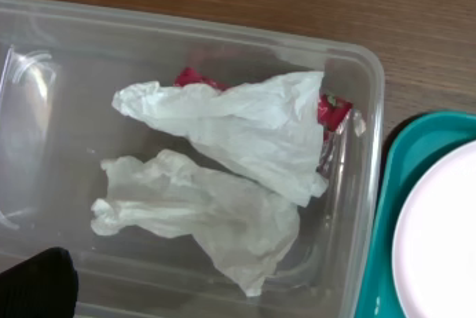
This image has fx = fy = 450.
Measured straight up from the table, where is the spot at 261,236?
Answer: It's 1.3 inches up.
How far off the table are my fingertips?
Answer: The drop is 10.6 inches.
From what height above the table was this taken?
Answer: It's 14.4 inches up.
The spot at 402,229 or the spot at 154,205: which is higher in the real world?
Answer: The spot at 154,205 is higher.
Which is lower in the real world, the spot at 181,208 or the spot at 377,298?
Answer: It's the spot at 377,298.
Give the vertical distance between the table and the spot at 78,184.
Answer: It's 0.0 inches up.
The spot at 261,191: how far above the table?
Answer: It's 1.4 inches up.
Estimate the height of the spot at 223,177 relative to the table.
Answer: It's 1.5 inches up.
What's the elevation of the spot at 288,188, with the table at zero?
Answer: Its height is 1.8 inches.
